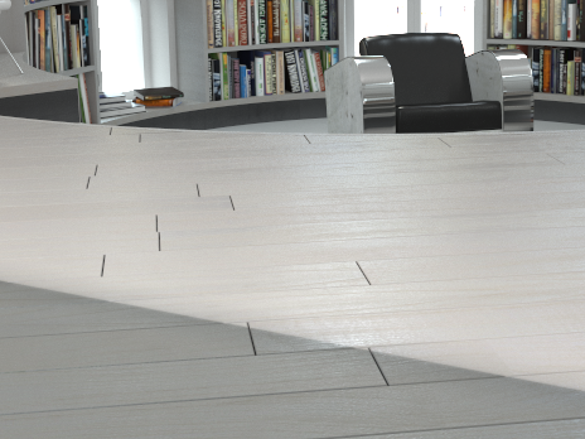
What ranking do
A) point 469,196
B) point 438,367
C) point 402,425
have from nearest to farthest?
point 402,425
point 438,367
point 469,196

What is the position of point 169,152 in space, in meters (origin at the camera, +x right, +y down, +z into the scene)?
(-0.32, -0.17, 2.87)

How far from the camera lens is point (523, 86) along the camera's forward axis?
16.7ft

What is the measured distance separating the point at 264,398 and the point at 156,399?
131 mm

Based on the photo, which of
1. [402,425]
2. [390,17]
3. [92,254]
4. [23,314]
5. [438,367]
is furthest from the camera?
[390,17]

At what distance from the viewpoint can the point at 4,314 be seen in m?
1.70

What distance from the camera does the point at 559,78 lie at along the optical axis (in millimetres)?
7018

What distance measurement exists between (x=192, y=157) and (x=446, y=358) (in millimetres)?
1428

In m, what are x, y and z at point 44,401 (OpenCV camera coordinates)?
(-0.30, 0.22, 1.39)

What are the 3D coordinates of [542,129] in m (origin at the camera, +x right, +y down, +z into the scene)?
(1.53, -0.55, 6.80)

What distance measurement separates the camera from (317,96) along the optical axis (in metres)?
7.32

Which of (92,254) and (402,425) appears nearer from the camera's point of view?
(402,425)

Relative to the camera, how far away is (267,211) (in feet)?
7.41

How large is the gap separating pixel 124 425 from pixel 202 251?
702mm

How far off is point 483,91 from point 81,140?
2741 mm

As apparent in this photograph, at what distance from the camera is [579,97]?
689cm

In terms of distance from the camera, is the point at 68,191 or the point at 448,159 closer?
the point at 68,191

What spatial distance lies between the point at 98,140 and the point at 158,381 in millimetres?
1697

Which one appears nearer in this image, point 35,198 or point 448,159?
point 35,198

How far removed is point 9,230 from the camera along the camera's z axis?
2164 millimetres

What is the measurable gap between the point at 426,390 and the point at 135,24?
16445mm

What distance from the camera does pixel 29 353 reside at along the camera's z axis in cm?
154

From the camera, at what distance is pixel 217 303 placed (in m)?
1.72
